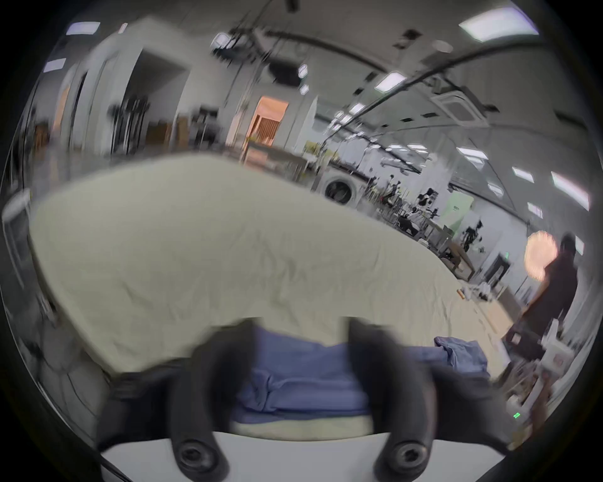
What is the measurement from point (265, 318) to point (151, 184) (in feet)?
1.80

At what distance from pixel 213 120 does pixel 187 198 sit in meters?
6.08

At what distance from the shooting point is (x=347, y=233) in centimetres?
70.7

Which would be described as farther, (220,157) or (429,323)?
(220,157)

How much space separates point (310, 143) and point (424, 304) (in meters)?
7.70

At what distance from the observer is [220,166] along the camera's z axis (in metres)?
0.85

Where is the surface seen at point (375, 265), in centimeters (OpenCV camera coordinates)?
(24.6, 8.2, 56.5)

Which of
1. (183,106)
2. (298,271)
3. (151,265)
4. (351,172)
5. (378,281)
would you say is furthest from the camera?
(183,106)

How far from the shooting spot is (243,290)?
0.920 feet

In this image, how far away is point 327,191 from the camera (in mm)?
2236

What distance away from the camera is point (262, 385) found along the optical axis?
167mm

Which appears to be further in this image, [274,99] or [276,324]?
[274,99]

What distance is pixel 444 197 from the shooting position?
5.90 metres

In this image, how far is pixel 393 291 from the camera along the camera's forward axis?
0.47 meters

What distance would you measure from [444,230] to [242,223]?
577.2cm

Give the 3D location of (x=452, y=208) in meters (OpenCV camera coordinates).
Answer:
(4.832, -1.063, 4.348)

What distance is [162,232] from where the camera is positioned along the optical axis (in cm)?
29.3
